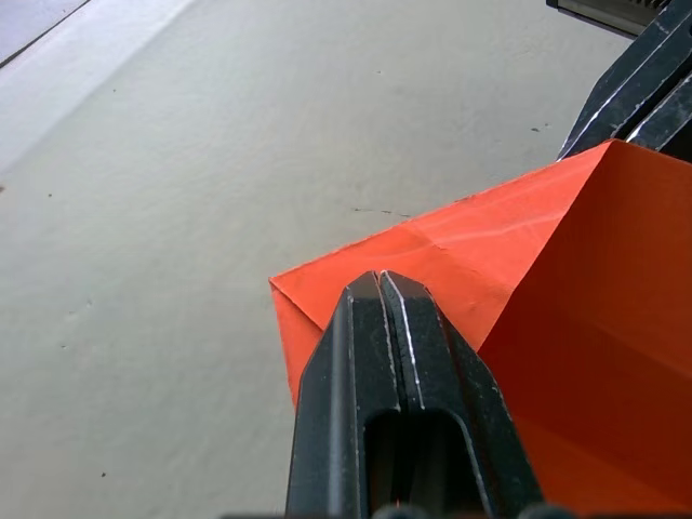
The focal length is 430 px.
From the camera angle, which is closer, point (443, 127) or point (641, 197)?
point (641, 197)

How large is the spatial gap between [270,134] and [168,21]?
0.12 m

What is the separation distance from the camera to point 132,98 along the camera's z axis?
20.8 centimetres

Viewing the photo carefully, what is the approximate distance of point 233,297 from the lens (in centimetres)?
14.9

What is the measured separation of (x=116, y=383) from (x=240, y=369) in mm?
40

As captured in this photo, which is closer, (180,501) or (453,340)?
(453,340)

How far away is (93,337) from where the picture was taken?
5.64 inches

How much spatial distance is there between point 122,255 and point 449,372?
0.14 m

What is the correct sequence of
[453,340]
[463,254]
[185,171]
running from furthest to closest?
[185,171] > [463,254] > [453,340]

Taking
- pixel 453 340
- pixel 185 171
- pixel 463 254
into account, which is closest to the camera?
pixel 453 340

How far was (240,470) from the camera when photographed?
119mm

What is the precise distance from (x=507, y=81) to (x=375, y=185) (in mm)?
94

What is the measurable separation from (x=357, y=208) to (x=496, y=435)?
0.12 metres

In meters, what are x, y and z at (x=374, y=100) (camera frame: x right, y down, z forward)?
(0.013, -0.075, 0.203)

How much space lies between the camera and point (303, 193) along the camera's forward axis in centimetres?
17.2

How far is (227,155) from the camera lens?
0.611 feet

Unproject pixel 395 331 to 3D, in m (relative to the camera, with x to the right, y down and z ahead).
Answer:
(0.008, 0.012, 0.070)

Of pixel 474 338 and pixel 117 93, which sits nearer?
pixel 474 338

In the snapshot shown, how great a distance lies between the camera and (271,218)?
0.545 feet

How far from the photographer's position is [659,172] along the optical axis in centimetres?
8.7

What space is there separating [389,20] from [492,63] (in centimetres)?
6.6

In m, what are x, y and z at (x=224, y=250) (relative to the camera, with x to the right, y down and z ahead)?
(-0.046, -0.003, 0.160)

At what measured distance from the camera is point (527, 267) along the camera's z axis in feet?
0.29
